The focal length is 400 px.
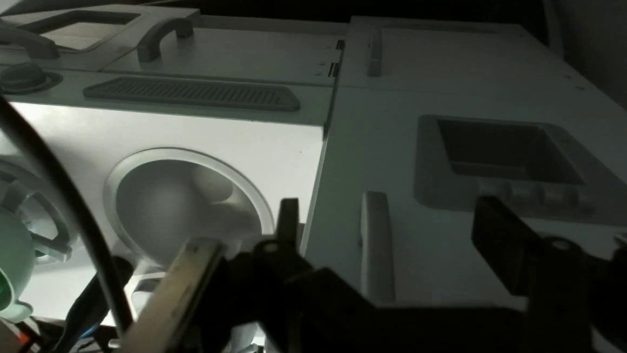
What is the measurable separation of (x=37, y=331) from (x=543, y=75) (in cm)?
259.9

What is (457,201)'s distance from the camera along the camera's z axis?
0.228 m

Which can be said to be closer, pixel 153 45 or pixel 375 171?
pixel 375 171

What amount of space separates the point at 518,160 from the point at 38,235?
434 millimetres

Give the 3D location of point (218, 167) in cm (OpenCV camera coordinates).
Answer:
(-7.9, -0.8, 33.2)

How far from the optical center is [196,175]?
0.399 m

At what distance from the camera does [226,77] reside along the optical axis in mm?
376

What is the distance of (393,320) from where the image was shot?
8.0 cm

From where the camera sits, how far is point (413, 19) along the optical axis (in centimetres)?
59.3

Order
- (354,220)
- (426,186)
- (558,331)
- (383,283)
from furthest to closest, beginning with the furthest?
1. (426,186)
2. (354,220)
3. (383,283)
4. (558,331)

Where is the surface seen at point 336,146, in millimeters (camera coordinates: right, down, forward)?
(16, -21, 281)

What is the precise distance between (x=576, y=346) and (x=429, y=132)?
9.43 inches

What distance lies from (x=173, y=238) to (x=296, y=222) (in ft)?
0.991

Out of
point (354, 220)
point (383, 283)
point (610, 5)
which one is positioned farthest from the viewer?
point (610, 5)

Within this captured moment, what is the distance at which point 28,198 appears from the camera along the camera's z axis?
35.9 centimetres

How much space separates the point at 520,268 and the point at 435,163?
139 mm

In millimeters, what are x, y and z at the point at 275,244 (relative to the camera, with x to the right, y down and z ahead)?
(-12, 21, 121)

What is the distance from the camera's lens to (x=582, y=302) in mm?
87

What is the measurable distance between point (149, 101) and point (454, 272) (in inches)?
10.45

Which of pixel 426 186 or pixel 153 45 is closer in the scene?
pixel 426 186

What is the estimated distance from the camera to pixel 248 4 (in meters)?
0.668

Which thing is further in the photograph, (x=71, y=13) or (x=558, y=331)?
(x=71, y=13)

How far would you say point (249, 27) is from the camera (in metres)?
0.541
